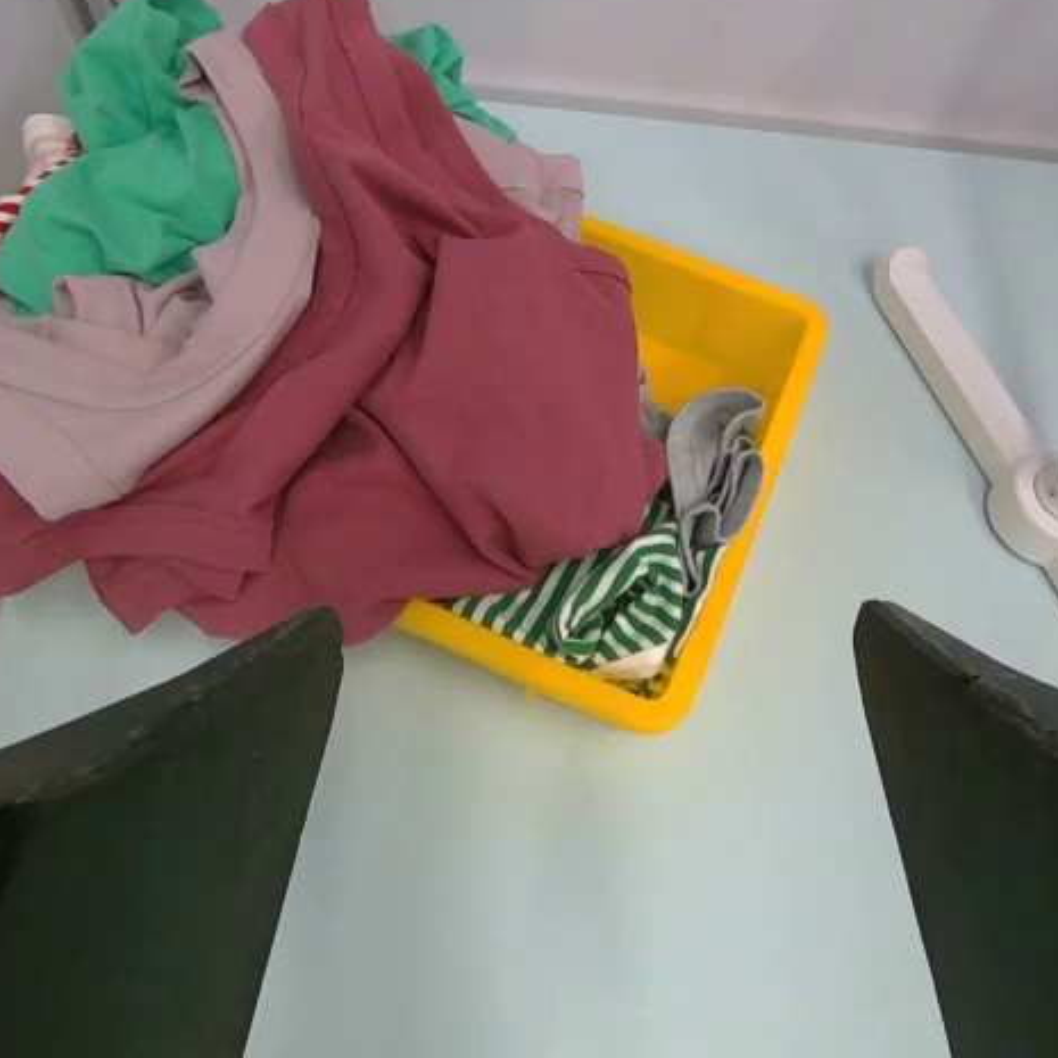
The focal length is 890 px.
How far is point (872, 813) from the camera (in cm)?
40.1
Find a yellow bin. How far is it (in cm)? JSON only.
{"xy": [777, 310], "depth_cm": 46.7}
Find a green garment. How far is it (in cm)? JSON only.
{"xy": [133, 171], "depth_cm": 39.0}
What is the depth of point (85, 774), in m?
0.079
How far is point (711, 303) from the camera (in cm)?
47.9
